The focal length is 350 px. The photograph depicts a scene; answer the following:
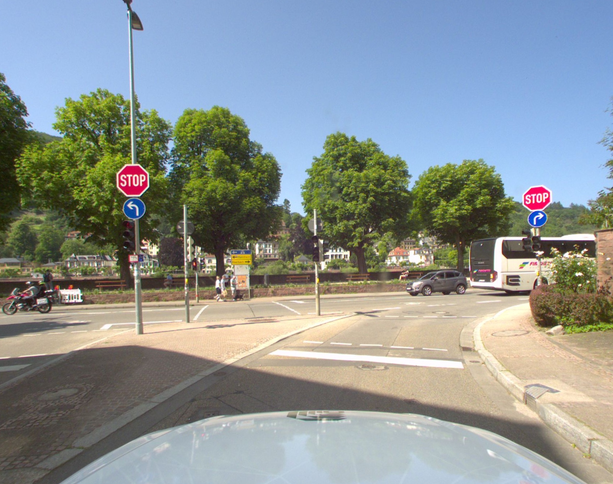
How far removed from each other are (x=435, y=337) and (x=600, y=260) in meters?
4.98

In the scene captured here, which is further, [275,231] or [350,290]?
[275,231]

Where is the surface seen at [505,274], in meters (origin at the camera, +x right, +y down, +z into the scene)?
(11.69, 1.91, 20.25)

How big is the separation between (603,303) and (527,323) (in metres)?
1.87

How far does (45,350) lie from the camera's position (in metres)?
8.48

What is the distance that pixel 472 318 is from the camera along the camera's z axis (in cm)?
1209

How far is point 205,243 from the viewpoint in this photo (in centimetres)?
2929

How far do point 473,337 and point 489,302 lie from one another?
393 inches

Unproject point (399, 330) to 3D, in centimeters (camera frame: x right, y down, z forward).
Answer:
(271, 254, 987)

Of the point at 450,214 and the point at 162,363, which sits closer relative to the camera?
the point at 162,363

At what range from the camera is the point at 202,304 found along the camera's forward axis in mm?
22271

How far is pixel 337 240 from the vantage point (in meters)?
33.4

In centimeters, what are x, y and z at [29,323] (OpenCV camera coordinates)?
(-1106, 325, 1389)

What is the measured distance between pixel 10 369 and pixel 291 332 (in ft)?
19.7

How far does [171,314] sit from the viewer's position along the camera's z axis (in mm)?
15650

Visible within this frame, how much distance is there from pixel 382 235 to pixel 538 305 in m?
27.6

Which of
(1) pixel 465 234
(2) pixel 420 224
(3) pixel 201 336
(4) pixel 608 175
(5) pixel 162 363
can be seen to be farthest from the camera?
(1) pixel 465 234

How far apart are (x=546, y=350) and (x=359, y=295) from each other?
1966cm

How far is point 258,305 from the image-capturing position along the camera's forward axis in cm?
1940

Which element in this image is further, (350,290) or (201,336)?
(350,290)

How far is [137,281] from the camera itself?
31.9 metres

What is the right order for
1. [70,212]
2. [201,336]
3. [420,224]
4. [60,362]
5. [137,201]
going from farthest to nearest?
[420,224] > [70,212] > [137,201] > [201,336] > [60,362]

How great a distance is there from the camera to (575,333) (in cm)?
767
